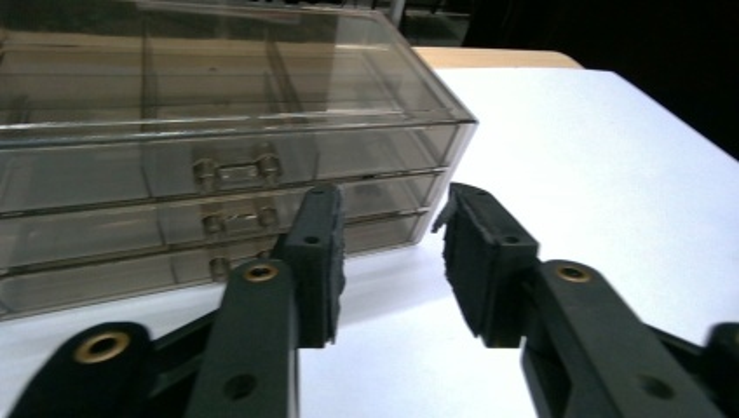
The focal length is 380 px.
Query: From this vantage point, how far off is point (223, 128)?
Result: 0.148 m
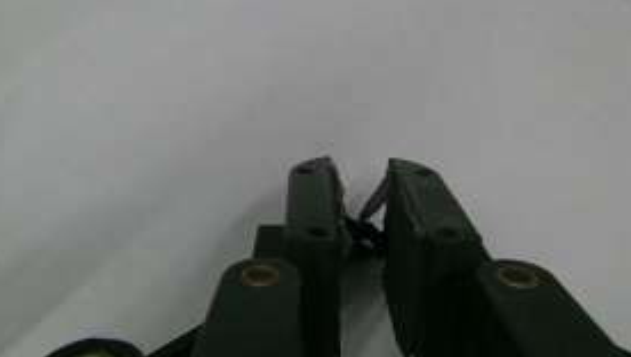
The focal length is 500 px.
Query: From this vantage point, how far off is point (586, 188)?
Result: 0.120 m
